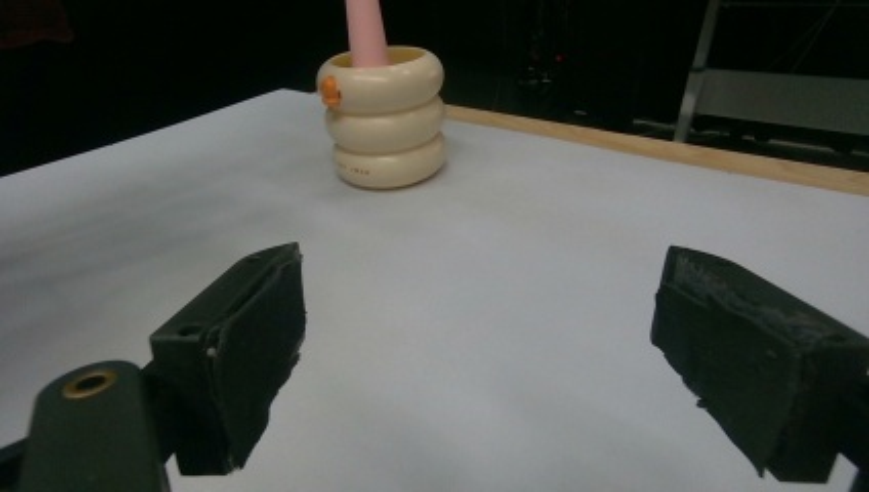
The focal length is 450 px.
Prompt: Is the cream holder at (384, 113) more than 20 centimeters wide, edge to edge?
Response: no

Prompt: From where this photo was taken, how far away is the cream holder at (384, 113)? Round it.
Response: Depth: 34 centimeters.

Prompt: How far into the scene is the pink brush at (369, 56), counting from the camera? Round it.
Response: About 35 centimeters from the camera.

